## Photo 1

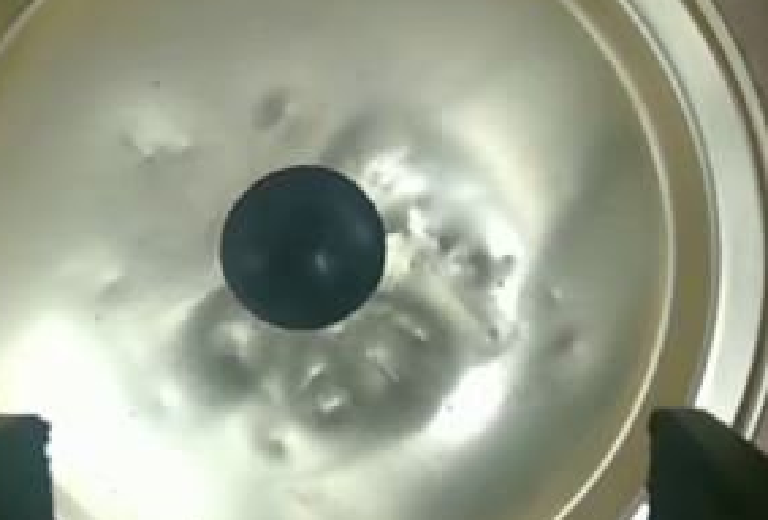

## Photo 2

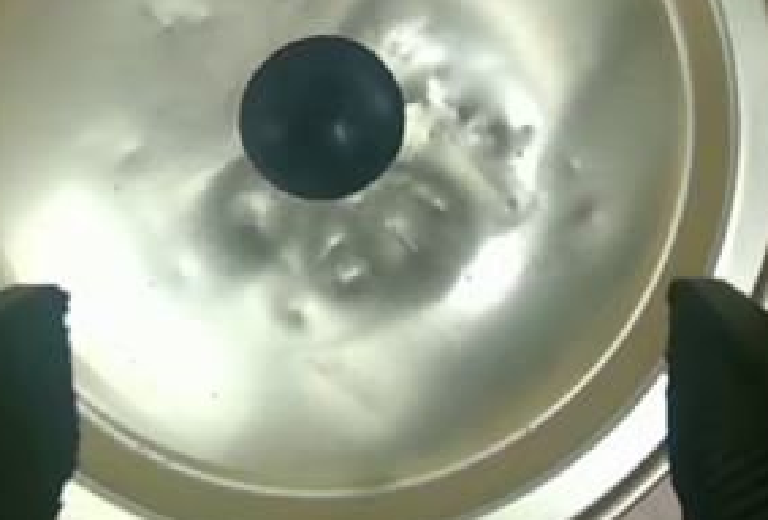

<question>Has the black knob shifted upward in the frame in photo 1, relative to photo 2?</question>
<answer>no</answer>
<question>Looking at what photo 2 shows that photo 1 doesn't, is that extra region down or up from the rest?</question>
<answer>down</answer>
